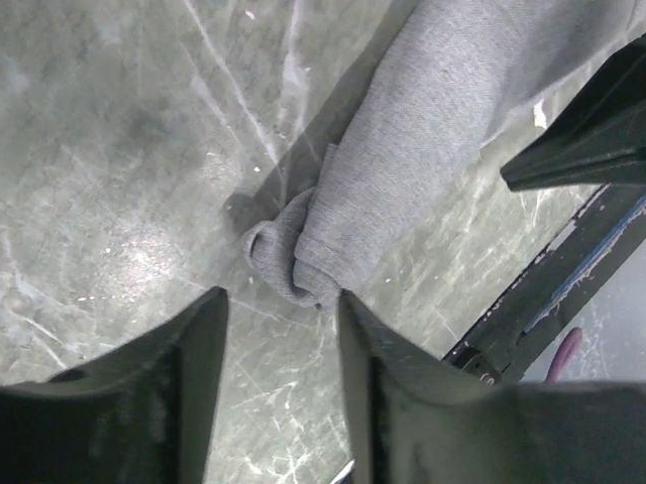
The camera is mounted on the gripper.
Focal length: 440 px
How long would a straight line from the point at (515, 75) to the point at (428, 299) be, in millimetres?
Around 161 mm, point to point.
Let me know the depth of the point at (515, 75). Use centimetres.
Estimated at 22.9 cm.
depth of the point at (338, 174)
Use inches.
Roughly 8.0 in from the viewpoint.
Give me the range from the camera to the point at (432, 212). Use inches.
11.2 in, roughly.
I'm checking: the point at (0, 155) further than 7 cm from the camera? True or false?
true
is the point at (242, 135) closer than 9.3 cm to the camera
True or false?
false
